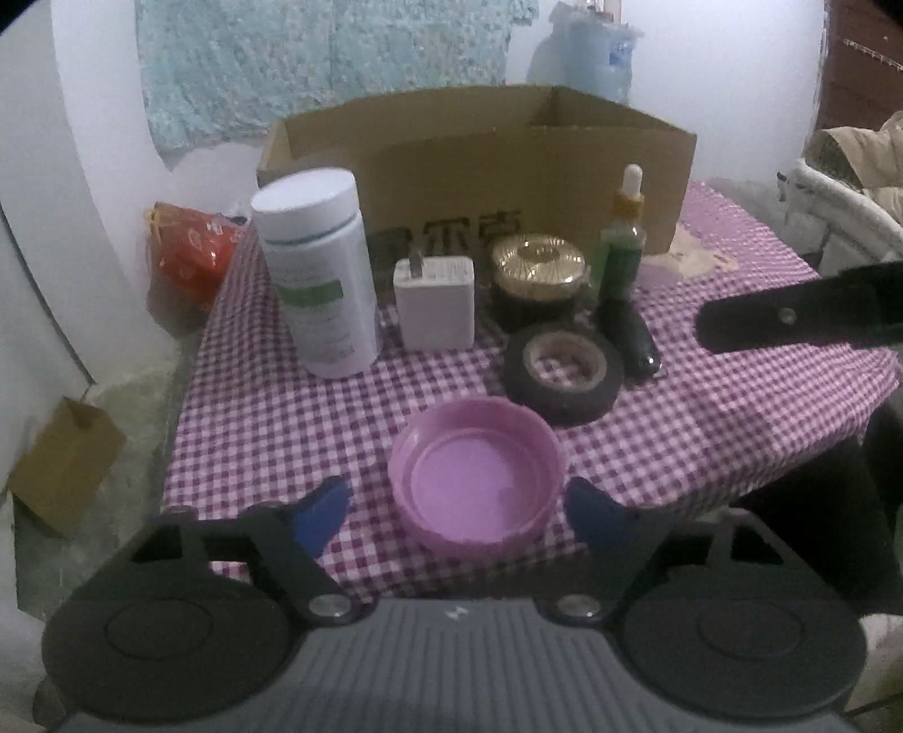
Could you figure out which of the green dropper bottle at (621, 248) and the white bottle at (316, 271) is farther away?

the green dropper bottle

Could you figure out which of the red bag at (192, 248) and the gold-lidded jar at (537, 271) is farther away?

the red bag

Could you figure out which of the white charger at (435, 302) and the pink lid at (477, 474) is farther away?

the white charger

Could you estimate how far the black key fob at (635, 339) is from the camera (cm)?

23.7 cm

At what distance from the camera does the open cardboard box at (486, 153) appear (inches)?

8.7 in

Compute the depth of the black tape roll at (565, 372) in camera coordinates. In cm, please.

23.6 cm

